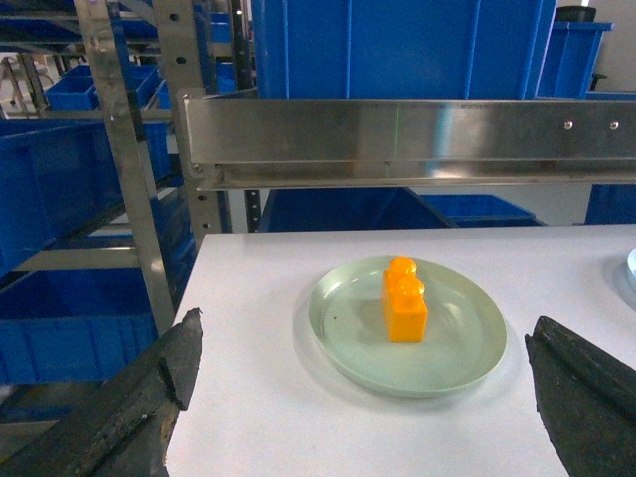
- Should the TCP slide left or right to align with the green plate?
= right
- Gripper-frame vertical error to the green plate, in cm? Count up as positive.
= -18.9
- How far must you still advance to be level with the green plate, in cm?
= 18.6
